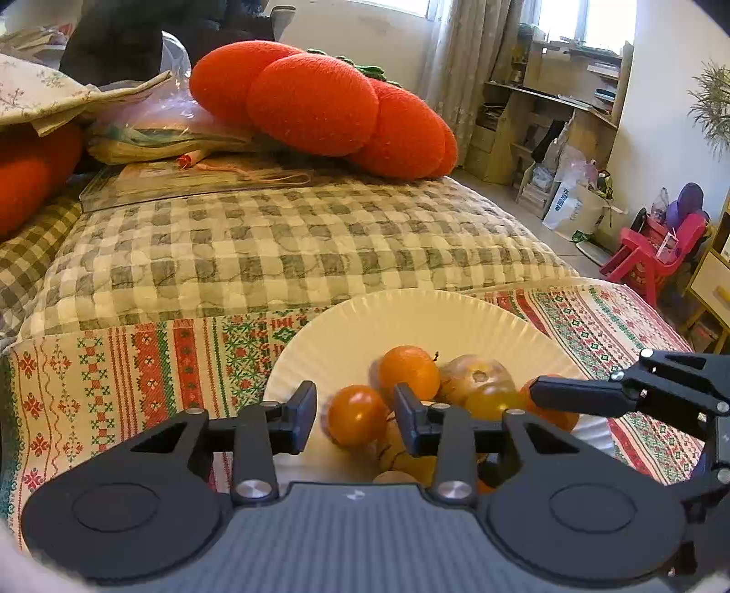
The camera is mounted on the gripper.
Which one's further back, the point at (356, 106) or the point at (290, 543)?
The point at (356, 106).
Which one's further back, the point at (503, 381) or the point at (563, 405)?
The point at (503, 381).
Which one's further back, the point at (540, 138) or the point at (631, 425)?
The point at (540, 138).
i need the depth for the point at (381, 457)
16.1 centimeters.
Any idea how far the point at (540, 138) is from the point at (503, 381)?
242.2 centimeters.
How far is it from the point at (381, 457) over to the point at (563, 405)?
10.4 centimeters.
